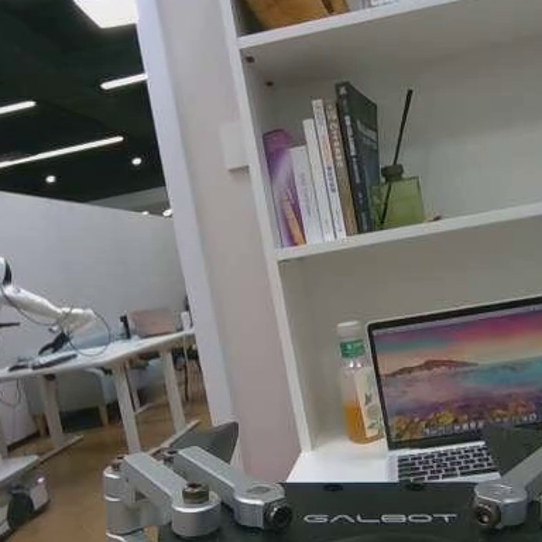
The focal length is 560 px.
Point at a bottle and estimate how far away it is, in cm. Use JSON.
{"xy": [357, 384], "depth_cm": 92.3}
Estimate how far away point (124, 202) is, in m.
6.440
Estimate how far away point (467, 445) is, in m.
0.829
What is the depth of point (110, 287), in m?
5.979
